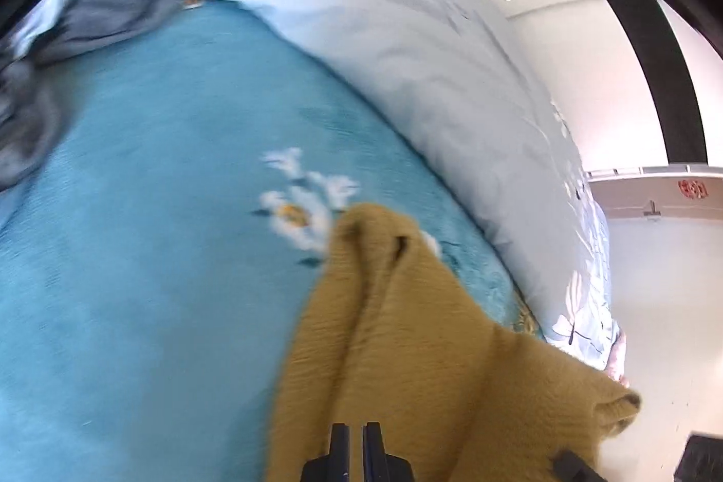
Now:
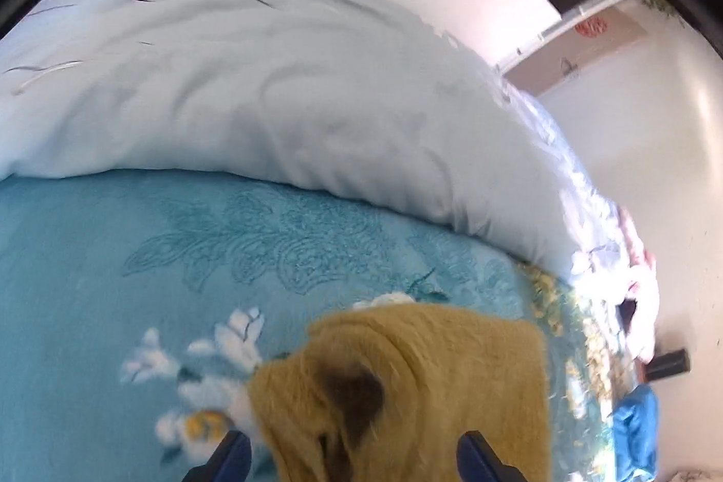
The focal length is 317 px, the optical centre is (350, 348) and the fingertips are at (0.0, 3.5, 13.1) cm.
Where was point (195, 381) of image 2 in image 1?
[303, 189]
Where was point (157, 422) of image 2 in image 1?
[265, 191]
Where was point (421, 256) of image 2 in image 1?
[457, 232]
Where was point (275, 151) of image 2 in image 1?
[413, 116]
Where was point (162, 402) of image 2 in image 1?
[275, 185]
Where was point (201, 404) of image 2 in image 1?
[299, 203]
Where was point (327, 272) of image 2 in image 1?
[401, 197]
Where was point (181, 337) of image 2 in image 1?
[309, 164]
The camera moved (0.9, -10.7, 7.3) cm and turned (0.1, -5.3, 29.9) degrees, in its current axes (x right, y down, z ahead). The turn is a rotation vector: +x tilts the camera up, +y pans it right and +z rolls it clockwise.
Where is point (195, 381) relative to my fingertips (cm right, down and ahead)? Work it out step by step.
Match in image 1: (303, 189)
Lens distortion: too large to triangulate
Depth ≈ 14.7 cm
Right of the camera ≈ -7.9 cm
Down from the camera ≈ 1.7 cm
From the fingertips = (right, down, depth) − fingertips = (-7.9, 1.7, 14.7) − (0.0, 3.5, 13.1) = (-7.9, -1.8, 1.6) cm
Between the fingers? no
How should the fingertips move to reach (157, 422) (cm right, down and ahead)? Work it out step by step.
Match in image 1: (265, 191)
Lens distortion: too large to triangulate
Depth ≈ 13.1 cm
Right of the camera ≈ -9.5 cm
Down from the camera ≈ 3.6 cm
From the fingertips = (right, down, depth) − fingertips = (-9.5, 3.6, 13.1) − (0.0, 3.5, 13.1) = (-9.5, 0.1, 0.0) cm
Between the fingers? no
